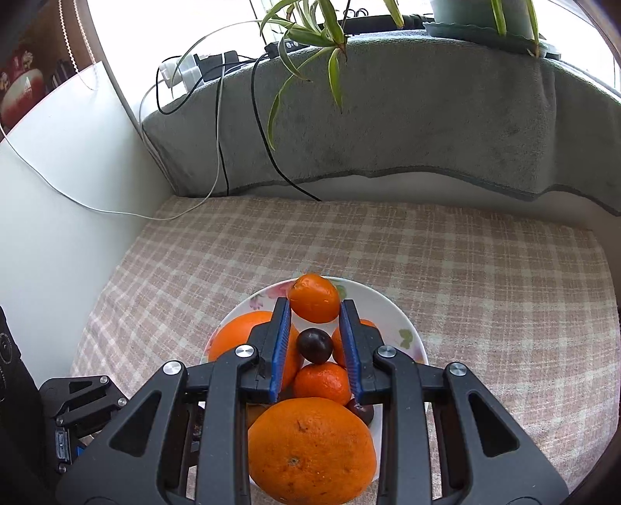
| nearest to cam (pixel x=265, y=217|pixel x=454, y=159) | pixel x=454, y=159 |
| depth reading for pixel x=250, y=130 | 292mm |
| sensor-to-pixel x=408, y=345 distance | 147mm |
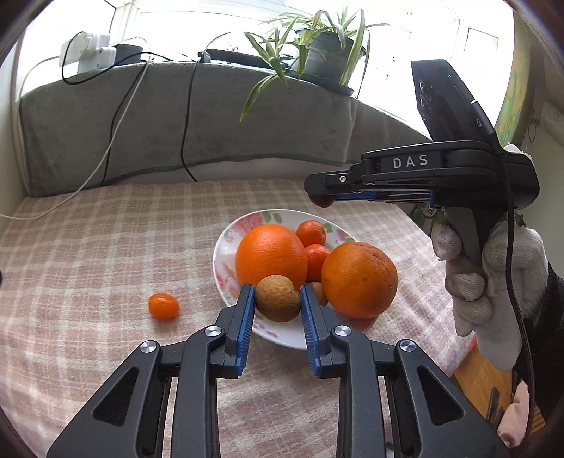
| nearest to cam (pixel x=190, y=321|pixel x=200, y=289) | pixel x=190, y=321 |
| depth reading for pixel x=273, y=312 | 113mm |
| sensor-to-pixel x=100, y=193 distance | 252mm |
